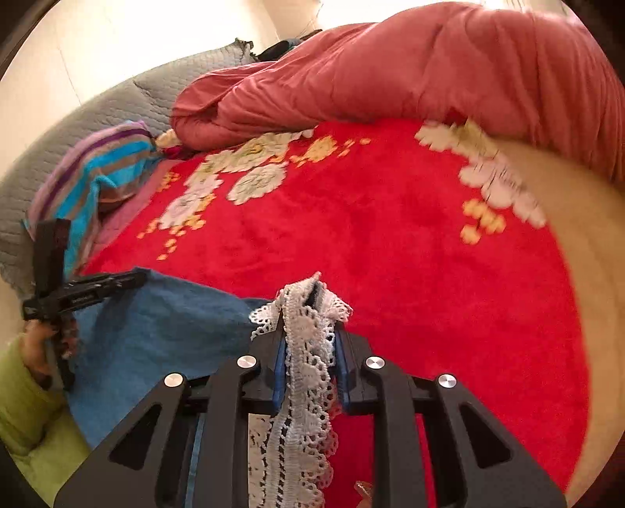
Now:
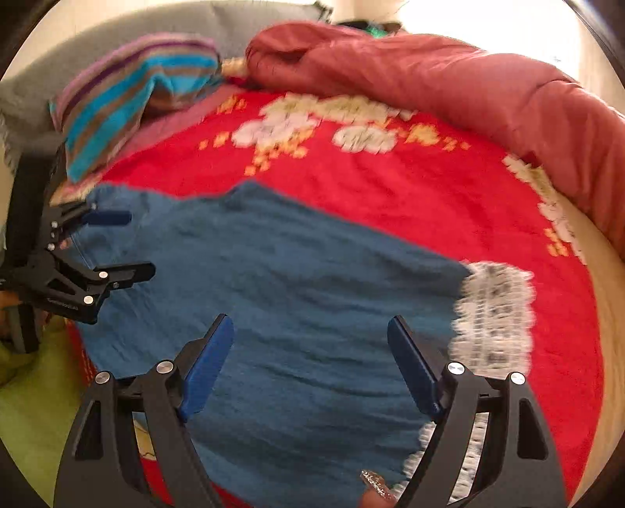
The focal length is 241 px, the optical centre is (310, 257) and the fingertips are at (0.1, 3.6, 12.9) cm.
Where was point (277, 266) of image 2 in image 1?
[151, 350]
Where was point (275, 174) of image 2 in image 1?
[177, 254]
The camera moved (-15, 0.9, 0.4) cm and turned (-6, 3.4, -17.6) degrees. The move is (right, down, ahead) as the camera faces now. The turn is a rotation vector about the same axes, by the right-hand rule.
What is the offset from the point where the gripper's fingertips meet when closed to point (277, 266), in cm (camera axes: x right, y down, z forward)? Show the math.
Same point in image 1: (151, 350)
Lens distortion: too large to triangulate
Estimated depth ≈ 18.3 cm
Right of the camera = (x − centre x) × depth / focal length = (277 − 310) × 18.3 / 241 = -2.5 cm
Down from the camera = (y − centre y) × depth / focal length = (266 − 257) × 18.3 / 241 = 0.7 cm
Offset = (right, down, depth) − fingertips = (-2.5, 0.7, 18.3) − (0.1, 3.6, 12.9) = (-2.6, -2.9, 5.4) cm
Between the fingers? no
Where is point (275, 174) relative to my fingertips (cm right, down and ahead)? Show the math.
Same point in image 1: (177, 254)
Lens distortion: too large to triangulate
Estimated depth ≈ 29.1 cm
Right of the camera ≈ -4.4 cm
Down from the camera ≈ -10.5 cm
Offset = (right, down, depth) − fingertips = (-4.4, -10.5, 29.1) − (0.1, 3.6, 12.9) = (-4.5, -14.1, 16.2) cm
Between the fingers? no
